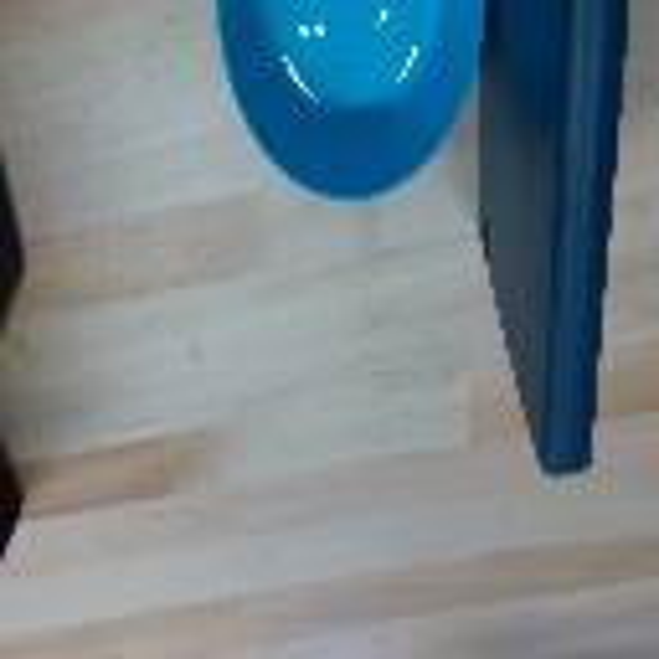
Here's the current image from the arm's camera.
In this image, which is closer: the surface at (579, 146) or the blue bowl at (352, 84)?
the surface at (579, 146)

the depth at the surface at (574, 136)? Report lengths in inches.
7.6 in

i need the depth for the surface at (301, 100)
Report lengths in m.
0.304 m

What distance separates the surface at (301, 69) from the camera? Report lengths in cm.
30.5 cm

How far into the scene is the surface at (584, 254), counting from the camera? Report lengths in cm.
20.5 cm

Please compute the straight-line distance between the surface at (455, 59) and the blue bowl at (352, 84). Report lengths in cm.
4.9 cm

